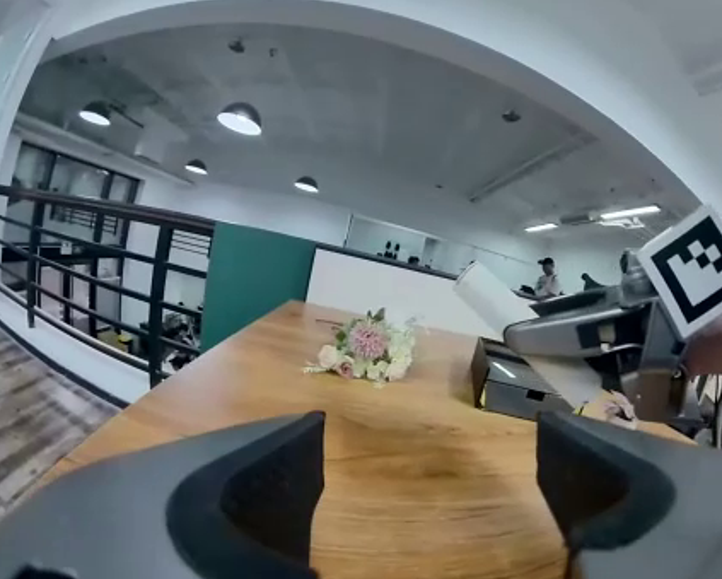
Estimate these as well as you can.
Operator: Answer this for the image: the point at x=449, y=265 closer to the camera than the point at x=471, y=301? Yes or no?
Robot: no
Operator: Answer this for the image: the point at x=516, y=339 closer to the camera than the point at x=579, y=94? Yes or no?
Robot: yes
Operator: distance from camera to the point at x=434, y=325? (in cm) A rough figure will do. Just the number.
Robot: 98
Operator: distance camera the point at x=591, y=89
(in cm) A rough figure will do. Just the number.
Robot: 87
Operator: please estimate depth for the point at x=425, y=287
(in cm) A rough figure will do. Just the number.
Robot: 96
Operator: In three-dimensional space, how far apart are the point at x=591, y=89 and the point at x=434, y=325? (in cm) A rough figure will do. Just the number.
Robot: 164
